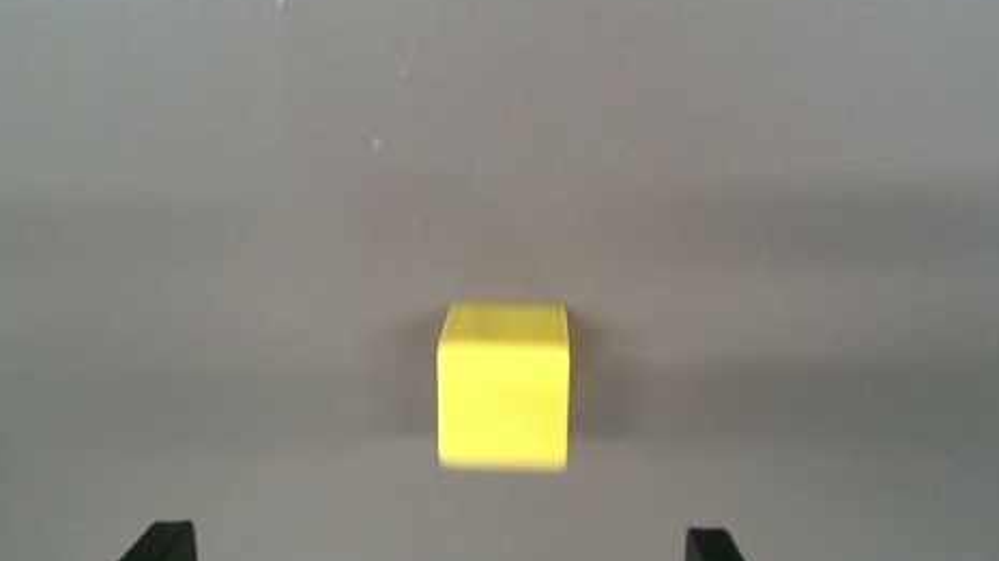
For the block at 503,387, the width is 2.0 in.
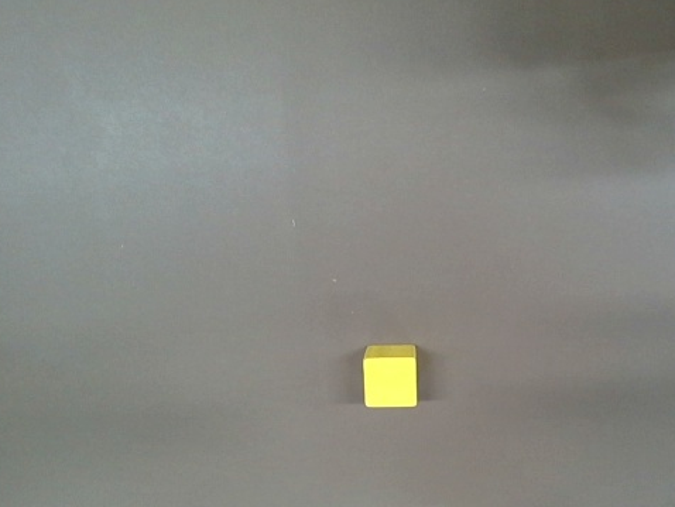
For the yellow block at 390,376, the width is 2.0 in.
